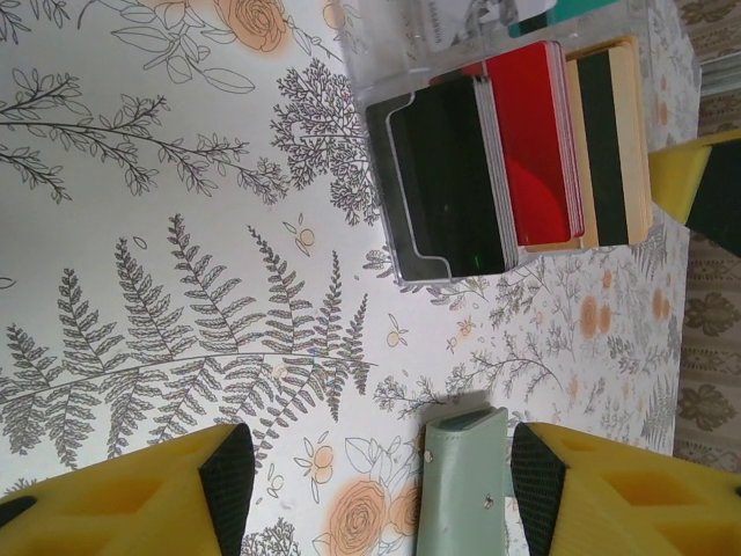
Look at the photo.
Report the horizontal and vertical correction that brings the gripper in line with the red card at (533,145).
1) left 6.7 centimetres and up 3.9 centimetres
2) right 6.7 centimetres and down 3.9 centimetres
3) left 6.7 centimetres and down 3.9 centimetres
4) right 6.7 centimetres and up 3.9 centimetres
4) right 6.7 centimetres and up 3.9 centimetres
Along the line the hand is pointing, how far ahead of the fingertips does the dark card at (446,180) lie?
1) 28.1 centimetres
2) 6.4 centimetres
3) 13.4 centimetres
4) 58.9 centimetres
3) 13.4 centimetres
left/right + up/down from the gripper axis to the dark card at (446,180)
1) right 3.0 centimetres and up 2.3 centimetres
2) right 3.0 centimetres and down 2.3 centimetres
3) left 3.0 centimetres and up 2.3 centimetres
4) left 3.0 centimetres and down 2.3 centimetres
1) right 3.0 centimetres and up 2.3 centimetres
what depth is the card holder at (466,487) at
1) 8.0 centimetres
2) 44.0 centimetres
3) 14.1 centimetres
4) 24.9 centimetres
4) 24.9 centimetres
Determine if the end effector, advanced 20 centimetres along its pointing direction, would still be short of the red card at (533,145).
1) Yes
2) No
2) No
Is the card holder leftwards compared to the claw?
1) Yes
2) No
2) No
